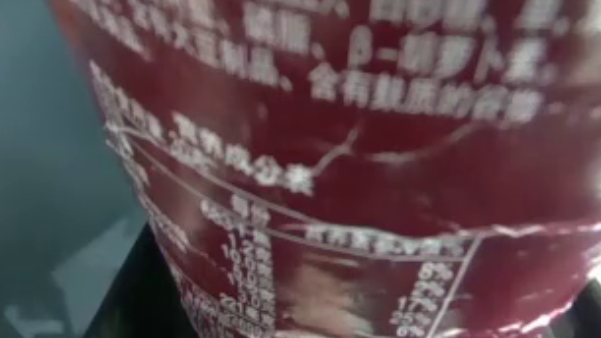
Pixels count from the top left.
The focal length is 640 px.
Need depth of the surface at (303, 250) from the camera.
Around 55 millimeters

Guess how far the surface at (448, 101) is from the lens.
Around 42 millimeters

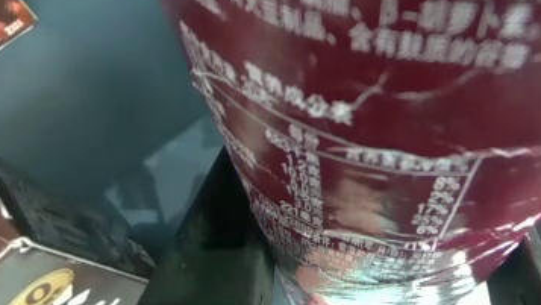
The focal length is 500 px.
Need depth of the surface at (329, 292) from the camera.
Around 89 millimeters

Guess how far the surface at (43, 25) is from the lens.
Around 332 millimeters

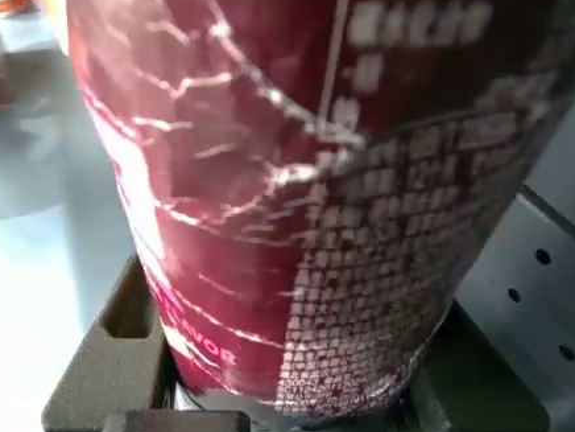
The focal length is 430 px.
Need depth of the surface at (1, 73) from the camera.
Around 280 millimeters

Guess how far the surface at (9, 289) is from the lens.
Around 197 millimeters

